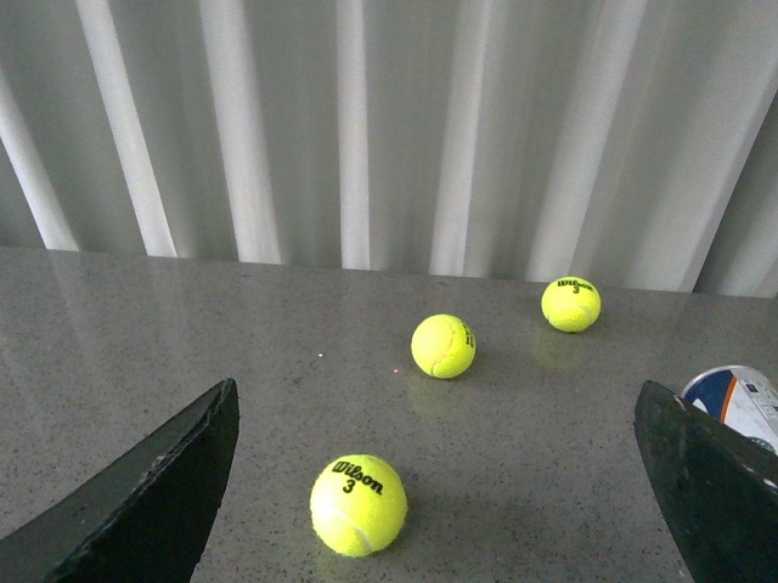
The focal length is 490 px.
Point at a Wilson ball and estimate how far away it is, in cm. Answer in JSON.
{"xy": [359, 503], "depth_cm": 31.9}
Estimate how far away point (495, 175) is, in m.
0.64
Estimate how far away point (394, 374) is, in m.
0.52
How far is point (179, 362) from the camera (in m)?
0.52
